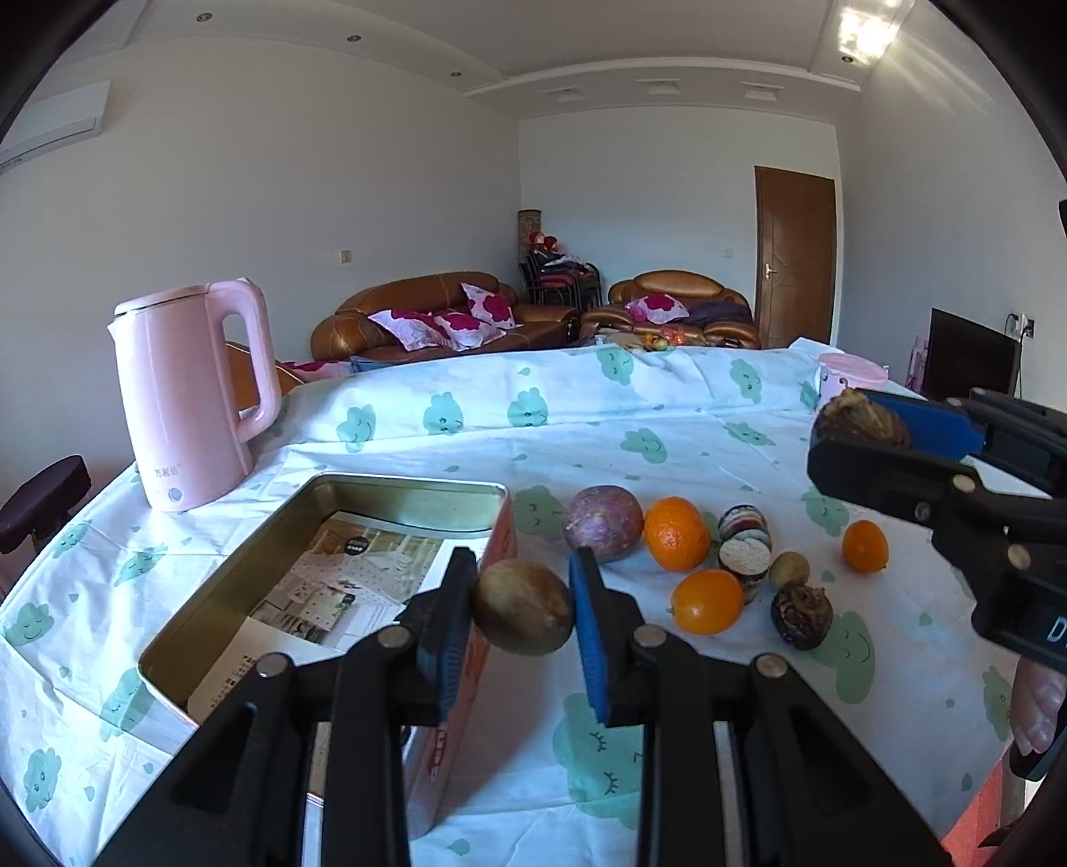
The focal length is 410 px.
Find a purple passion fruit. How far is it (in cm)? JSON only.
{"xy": [604, 523], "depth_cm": 22.8}
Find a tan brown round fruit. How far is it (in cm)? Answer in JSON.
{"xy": [524, 613], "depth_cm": 9.8}
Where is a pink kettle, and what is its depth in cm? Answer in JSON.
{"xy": [194, 393], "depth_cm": 29.8}
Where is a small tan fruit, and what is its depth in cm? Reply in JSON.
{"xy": [789, 569], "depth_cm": 19.9}
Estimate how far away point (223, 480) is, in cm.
33.9
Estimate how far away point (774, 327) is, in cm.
350.4
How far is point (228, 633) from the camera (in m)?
0.181
